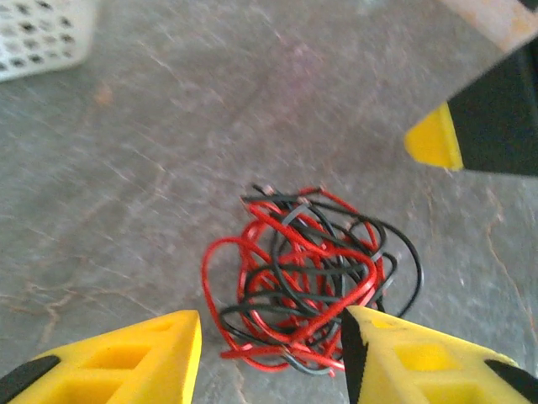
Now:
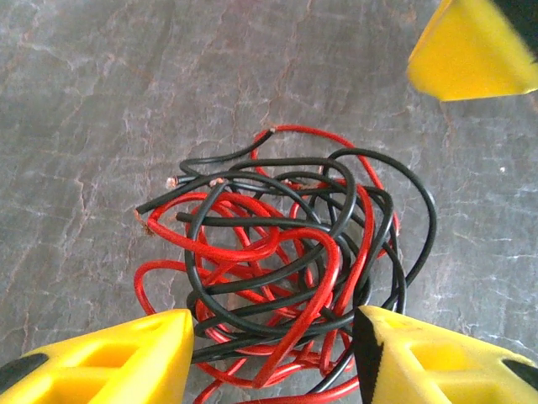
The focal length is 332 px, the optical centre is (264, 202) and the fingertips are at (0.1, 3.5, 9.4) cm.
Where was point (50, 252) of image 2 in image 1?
[123, 209]
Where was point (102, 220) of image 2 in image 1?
[169, 202]
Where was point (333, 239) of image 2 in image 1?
[371, 260]
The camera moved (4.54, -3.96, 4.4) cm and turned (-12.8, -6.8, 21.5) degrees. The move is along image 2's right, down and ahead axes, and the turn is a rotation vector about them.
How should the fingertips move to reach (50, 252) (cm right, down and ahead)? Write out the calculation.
Match in image 1: (123, 209)
Lens distortion: small
Corrected for the turn = (123, 209) rotated by (12.8, 6.8, -21.5) degrees = (165, 180)
Parallax in x = 165 - 50 = 115 px
Pixels from centre = 165 - 264 = -99 px
Depth = (focal length · move right - pixels from centre · move ahead) / parallax = (332 · 4.54 - (-99) · 4.4) / 115 = (1507.28 - (-435.6)) / 115 = 1942.88 / 115 = 16.9 cm
Right of the camera ≈ -11.1 cm
Down from the camera ≈ 2.6 cm
Offset = (right, down, depth) - fingertips = (-11.1, 2.6, 16.9) - (0.1, 3.5, 9.4) = (-11.2, -0.9, 7.5) cm
Between the fingers? no
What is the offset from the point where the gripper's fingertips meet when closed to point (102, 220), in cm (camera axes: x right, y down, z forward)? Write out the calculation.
Match in image 1: (169, 202)
Lens distortion: small
Corrected for the turn = (169, 202) rotated by (12.8, 6.8, -21.5) degrees = (201, 157)
Parallax in x = 201 - 102 = 99 px
Pixels from centre = 201 - 264 = -63 px
Depth = (focal length · move right - pixels from centre · move ahead) / parallax = (332 · 4.54 - (-63) · 4.4) / 99 = (1507.28 - (-277.2)) / 99 = 1784.48 / 99 = 18.0 cm
Right of the camera ≈ -9.0 cm
Down from the camera ≈ 1.0 cm
Offset = (right, down, depth) - fingertips = (-9.0, 1.0, 18.0) - (0.1, 3.5, 9.4) = (-9.1, -2.5, 8.6) cm
Between the fingers? no
